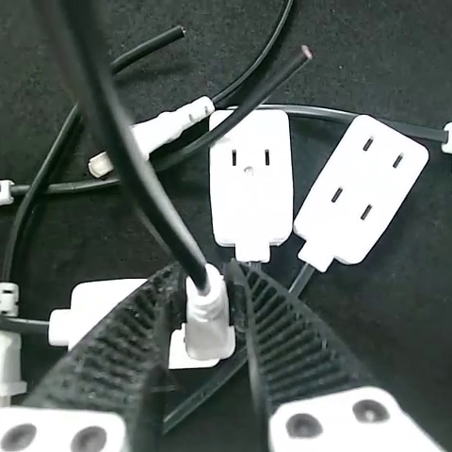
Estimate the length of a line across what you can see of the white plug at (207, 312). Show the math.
Actual size ≈ 1.3 cm
Edges: (186, 312), (229, 312)
Size in pixels = 229 - 186 = 43 px
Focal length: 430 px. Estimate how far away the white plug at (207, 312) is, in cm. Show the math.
Depth = focal length · actual size / size in pixels = 430 · 1.3 / 43 = 13.0 cm
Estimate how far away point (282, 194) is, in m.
0.151
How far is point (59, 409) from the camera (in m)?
0.078
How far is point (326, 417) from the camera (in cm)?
7.6
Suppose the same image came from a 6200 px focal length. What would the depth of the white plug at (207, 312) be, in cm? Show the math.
Depth = focal length · actual size / size in pixels = 6200 · 1.3 / 43 = 187.4 cm
